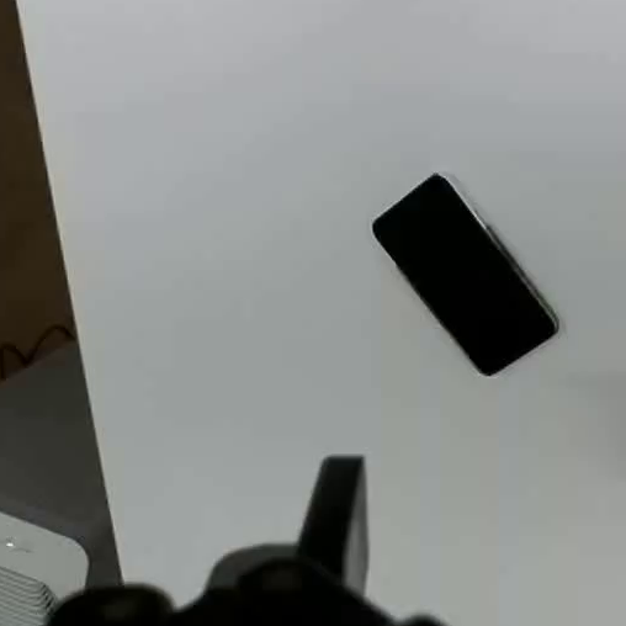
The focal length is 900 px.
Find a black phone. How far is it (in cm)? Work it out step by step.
Location: (459, 269)
Edge pixels: (403, 197), (526, 354)
Size in pixels = sqrt((526 - 403)**2 + (354 - 197)**2) = 199 px
Physical size ~ 14.8 cm
Distance from the camera = focal length * physical size / size in pixels = 900 * 14.8 / 199 = 66.9 cm
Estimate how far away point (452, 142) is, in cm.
64.0
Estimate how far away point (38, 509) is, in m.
1.237
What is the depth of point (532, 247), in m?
0.657
